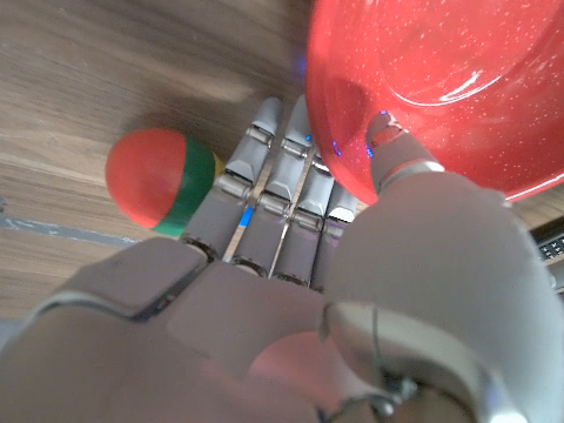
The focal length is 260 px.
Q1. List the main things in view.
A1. Robot hand, red speckled dish, rounded red-and-green object, wooden surface, dark object at the edge.

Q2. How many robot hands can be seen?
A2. There is one robot hand in view.

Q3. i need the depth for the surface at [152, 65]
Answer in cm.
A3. 14.3 centimeters

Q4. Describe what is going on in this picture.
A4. A grey robotic hand reaches over a wooden surface, with its thumb over the rim of a shiny red dish with white speckles. On the other side of the hand lies a rounded object coloured red and green. Part of a dark object shows at the right edge.

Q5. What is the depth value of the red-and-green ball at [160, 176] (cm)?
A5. 13.7 centimeters

